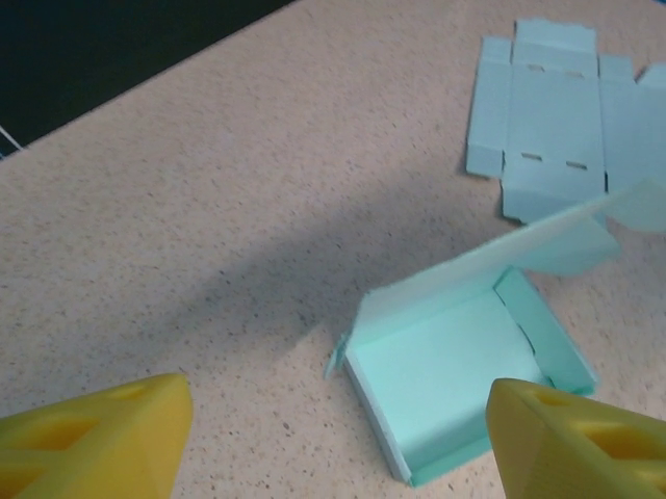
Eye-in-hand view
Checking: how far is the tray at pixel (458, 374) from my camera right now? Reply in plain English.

The tray at pixel (458, 374) lies at roughly 12.5 inches from the camera.

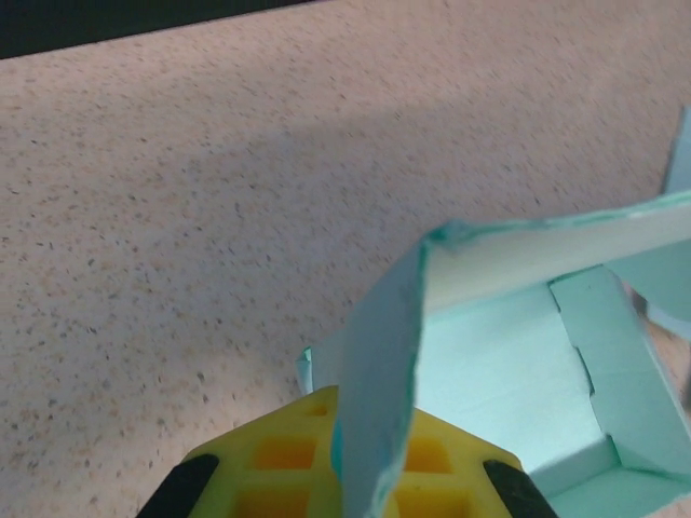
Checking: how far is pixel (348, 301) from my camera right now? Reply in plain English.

Pixel (348, 301) lies at roughly 9.4 inches from the camera.

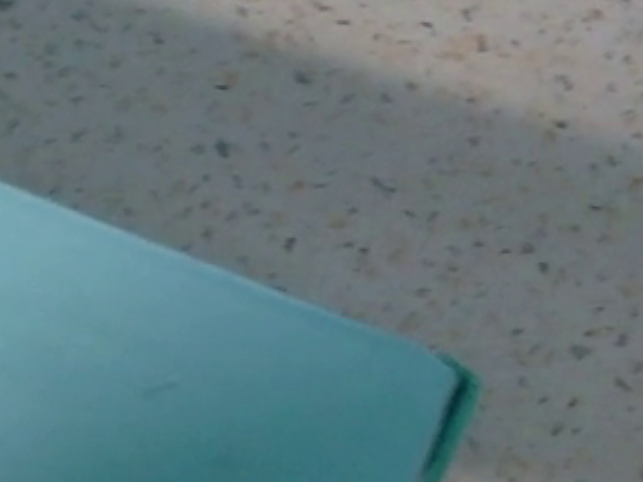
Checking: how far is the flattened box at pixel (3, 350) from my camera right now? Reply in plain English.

The flattened box at pixel (3, 350) lies at roughly 4.0 inches from the camera.

